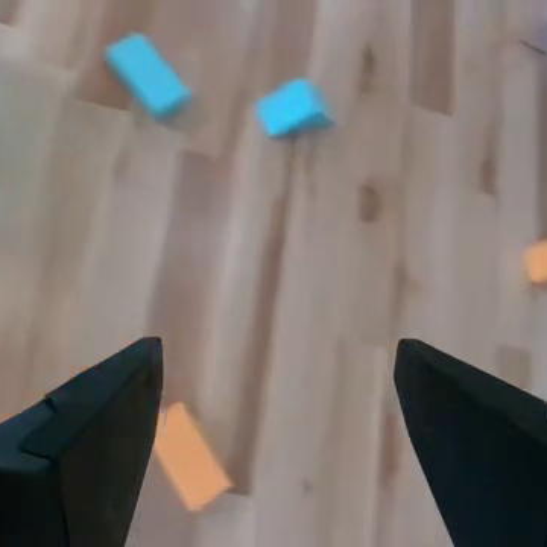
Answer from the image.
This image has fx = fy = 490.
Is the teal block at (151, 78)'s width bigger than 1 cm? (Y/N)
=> Y
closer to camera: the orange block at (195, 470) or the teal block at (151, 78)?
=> the orange block
